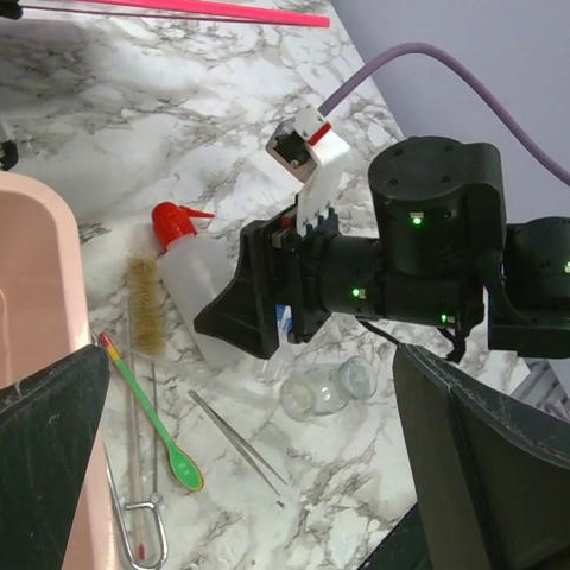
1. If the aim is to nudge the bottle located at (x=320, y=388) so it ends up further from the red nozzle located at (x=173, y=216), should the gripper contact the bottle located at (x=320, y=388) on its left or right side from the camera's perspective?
Left.
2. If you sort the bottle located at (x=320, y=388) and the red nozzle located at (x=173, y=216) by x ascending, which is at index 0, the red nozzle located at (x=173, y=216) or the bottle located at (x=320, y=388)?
The red nozzle.
